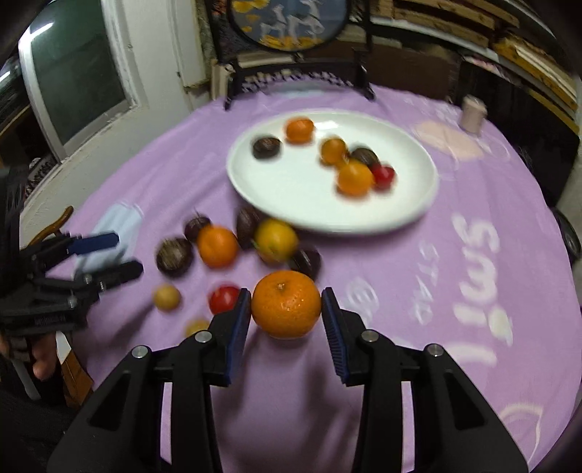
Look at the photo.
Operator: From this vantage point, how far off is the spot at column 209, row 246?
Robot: The spot at column 209, row 246 sits about 18.4 cm away.
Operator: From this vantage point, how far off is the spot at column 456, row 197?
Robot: The depth is 23.4 cm.
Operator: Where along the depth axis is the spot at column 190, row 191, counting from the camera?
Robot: The camera is 25.9 cm from the spot at column 190, row 191.
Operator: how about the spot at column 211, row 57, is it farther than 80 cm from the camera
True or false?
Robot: true
